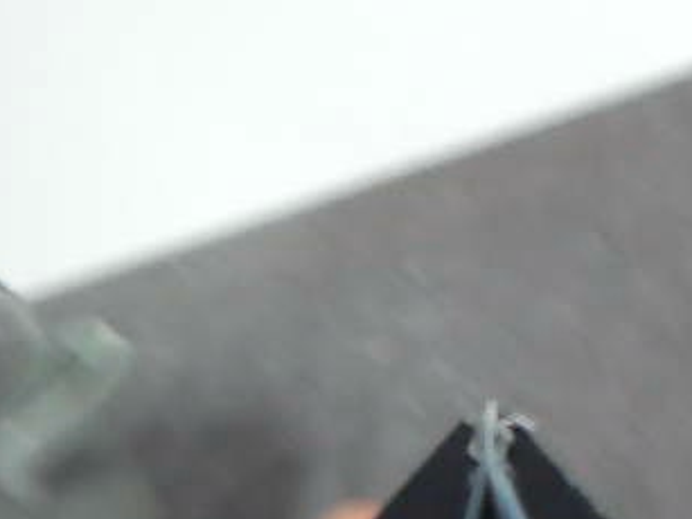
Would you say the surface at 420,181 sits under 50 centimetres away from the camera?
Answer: no
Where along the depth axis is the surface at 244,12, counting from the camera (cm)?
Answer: 74.0
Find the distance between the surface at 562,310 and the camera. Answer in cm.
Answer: 51.9
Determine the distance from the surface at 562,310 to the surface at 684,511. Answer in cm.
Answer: 17.5
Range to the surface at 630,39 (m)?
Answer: 0.719
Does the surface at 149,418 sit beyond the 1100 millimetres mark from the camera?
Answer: no
